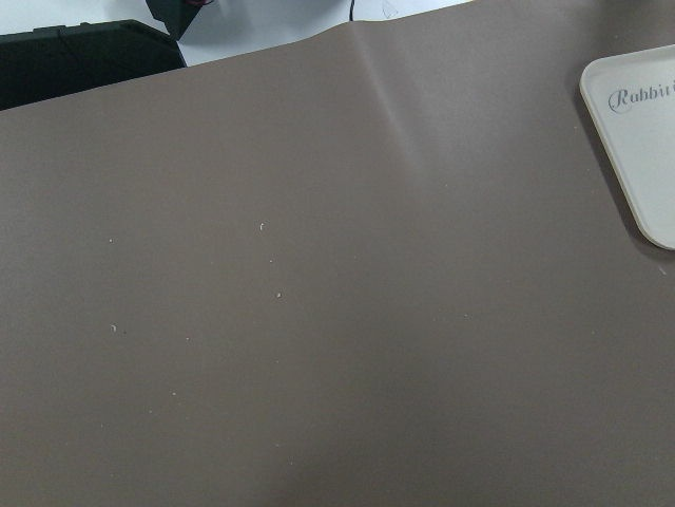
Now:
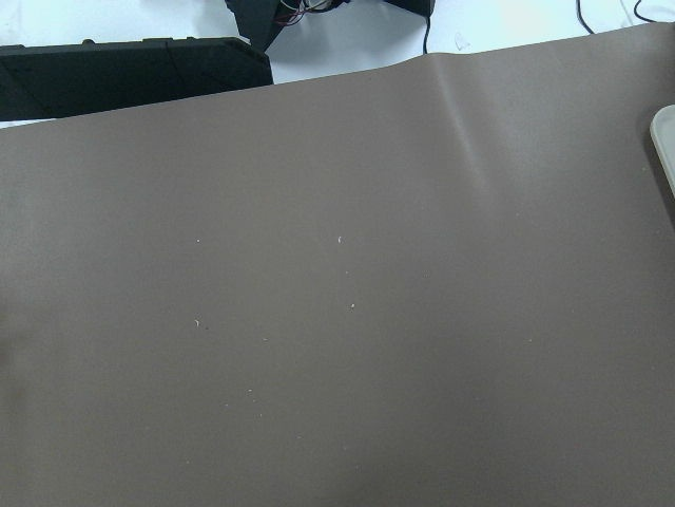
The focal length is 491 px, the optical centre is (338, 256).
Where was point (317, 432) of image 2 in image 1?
[248, 431]
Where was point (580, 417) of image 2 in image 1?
[520, 390]
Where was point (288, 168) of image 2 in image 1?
[203, 155]
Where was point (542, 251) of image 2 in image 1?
[474, 222]
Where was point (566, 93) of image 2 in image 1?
[492, 54]
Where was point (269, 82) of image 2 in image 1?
[179, 66]
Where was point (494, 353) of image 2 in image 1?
[428, 332]
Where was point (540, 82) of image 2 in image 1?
[464, 45]
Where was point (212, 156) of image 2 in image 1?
[121, 149]
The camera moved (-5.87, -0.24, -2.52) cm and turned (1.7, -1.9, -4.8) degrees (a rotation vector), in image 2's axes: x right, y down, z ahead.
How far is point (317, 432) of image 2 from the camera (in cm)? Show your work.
Same point in image 1: (248, 431)
Lens distortion: small
Without the rotation = (248, 431) rotated by (-1.7, 1.9, 4.8) degrees = (249, 439)
Disparity in x = 249 - 317 = -68 px
Pixels from centre = 249 - 338 = -89 px
Depth = (focal length * move right - pixels from centre * move ahead) / disparity = (491 * (-5.87) - (-89) * (-2.52)) / (-68) = (-2882.17 - 224.28) / (-68) = -3106.45 / (-68) = 45.7 cm
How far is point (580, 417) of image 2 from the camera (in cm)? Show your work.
Same point in image 1: (520, 390)
Lens distortion: small
Without the rotation = (520, 390) rotated by (-1.7, 1.9, 4.8) degrees = (528, 423)
Disparity in x = 528 - 580 = -52 px
Pixels from centre = 528 - 338 = 190 px
Depth = (focal length * move right - pixels from centre * move ahead) / disparity = (491 * (-5.87) - 190 * (-2.52)) / (-52) = (-2882.17 - (-478.8)) / (-52) = -2403.37 / (-52) = 46.2 cm
